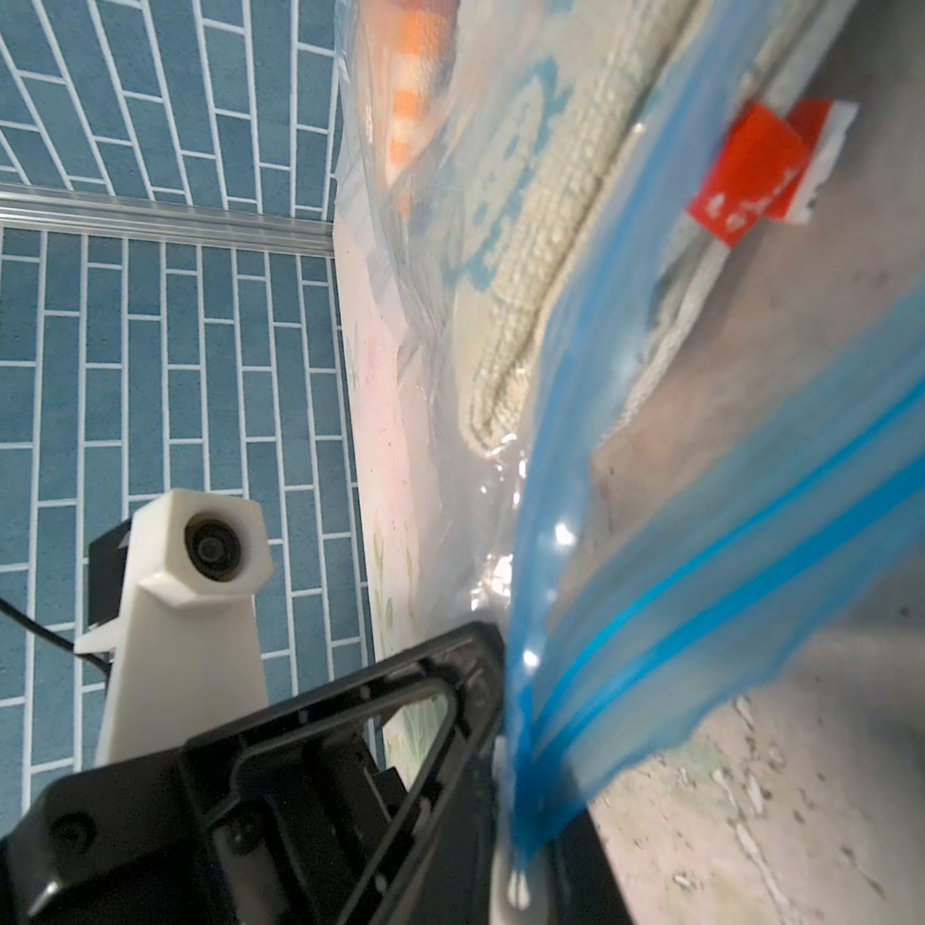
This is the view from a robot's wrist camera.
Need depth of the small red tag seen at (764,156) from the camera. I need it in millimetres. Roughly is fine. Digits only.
77

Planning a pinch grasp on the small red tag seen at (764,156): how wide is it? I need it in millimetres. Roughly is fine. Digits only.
11

